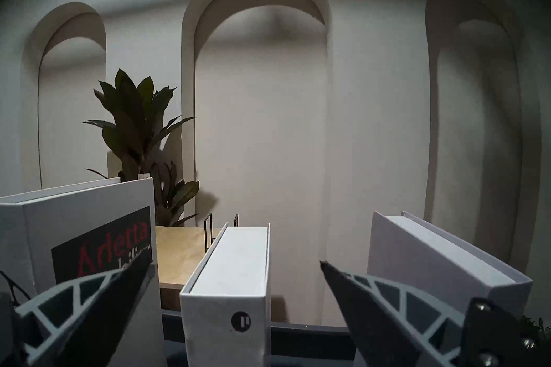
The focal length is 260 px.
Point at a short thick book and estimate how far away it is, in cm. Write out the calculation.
Pixel: (225, 301)
Opposite edges: (185, 341), (269, 341)
Size in pixels = 269 - 185 = 84 px
Real size ≈ 4.7 cm
Depth = focal length · real size / size in pixels = 260 · 4.7 / 84 = 14.5 cm
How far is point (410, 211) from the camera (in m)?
1.237
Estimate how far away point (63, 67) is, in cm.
166.8
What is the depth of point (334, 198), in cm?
130.3
